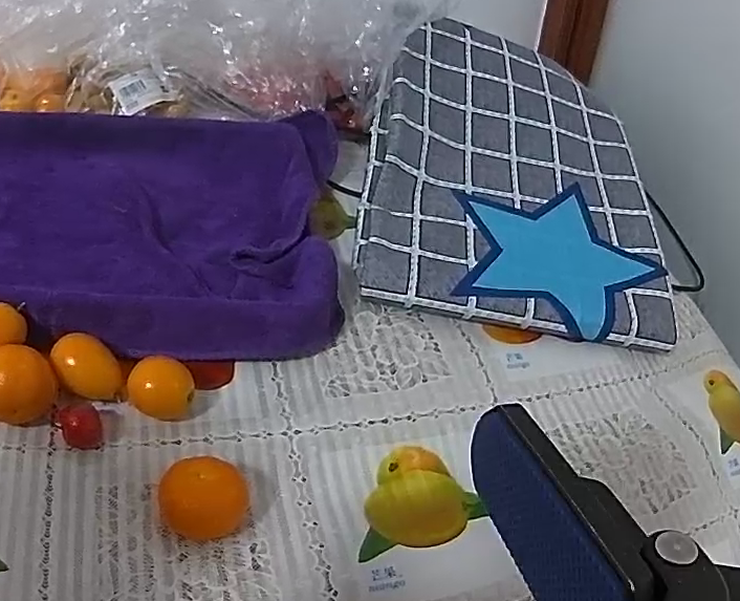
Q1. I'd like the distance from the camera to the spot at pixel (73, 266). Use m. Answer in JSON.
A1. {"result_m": 0.381}

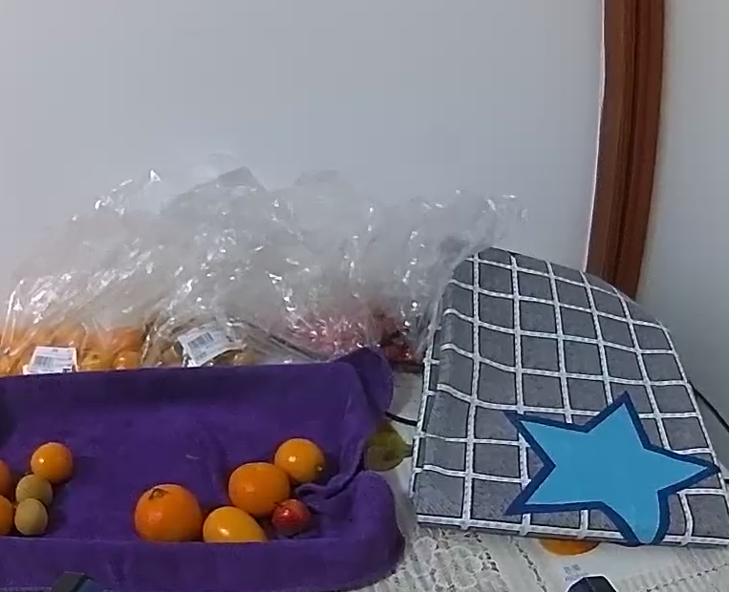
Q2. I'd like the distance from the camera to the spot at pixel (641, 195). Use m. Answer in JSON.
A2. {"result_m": 0.663}

